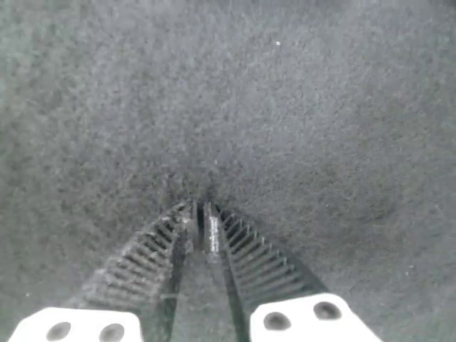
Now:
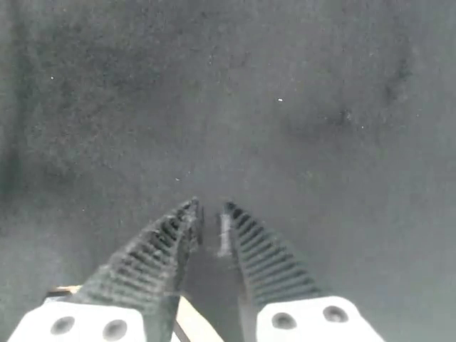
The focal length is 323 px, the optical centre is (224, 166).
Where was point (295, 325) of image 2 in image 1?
on the gripper
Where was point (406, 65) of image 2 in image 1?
out of view
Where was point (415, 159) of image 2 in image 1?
out of view
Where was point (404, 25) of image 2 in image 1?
out of view
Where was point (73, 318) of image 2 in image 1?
on the gripper
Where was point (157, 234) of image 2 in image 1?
on the gripper
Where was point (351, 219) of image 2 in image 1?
out of view
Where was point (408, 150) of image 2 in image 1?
out of view
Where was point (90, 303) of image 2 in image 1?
on the gripper
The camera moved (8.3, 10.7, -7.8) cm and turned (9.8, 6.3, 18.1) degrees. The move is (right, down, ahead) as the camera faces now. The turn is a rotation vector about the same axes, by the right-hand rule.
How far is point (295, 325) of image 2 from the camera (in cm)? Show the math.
Match in image 1: it moves with the camera, so can't triangulate
Depth by eye ≈ 7.3 cm
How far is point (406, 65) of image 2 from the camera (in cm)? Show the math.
Match in image 1: out of view, so can't triangulate
Depth by eye ≈ 22.8 cm
